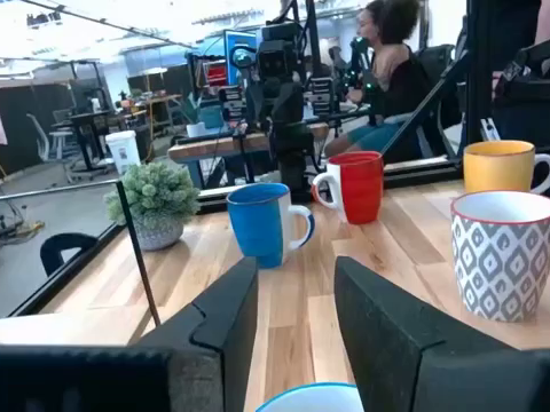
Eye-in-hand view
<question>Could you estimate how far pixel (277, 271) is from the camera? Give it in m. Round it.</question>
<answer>0.50 m</answer>
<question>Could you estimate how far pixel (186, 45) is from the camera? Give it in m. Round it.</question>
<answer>4.89 m</answer>
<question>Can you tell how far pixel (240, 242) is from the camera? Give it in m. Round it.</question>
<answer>0.50 m</answer>
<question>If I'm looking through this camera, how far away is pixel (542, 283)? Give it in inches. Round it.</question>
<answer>13 in</answer>
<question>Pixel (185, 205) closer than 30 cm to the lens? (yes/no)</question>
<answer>no</answer>
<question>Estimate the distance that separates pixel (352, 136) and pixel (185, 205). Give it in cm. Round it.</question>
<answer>177 cm</answer>
